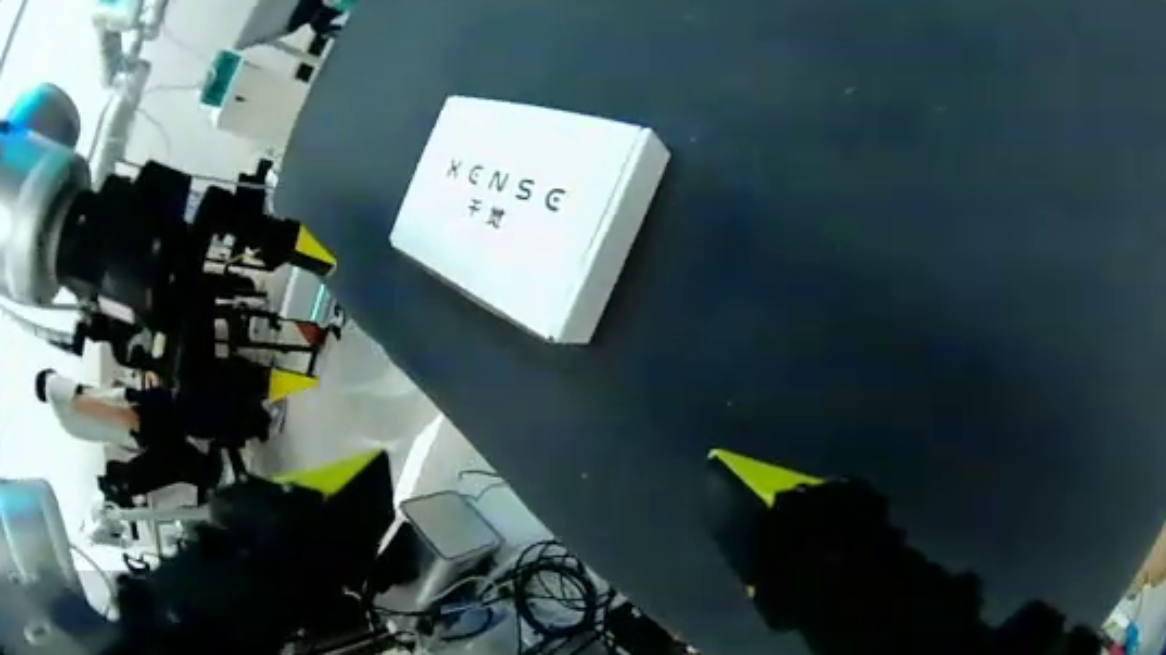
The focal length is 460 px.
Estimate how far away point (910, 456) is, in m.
0.176
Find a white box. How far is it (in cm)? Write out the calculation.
Position in the image: (526, 200)
Endpoints: (482, 304), (564, 113)
Size in the image = sqrt((564 - 482)^2 + (304 - 113)^2) = 208 px
Physical size: about 14.7 cm
Distance from the camera = focal length * physical size / size in the image = 460 * 14.7 / 208 = 32.5 cm
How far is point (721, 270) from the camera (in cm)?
26.1
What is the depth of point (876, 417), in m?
0.193
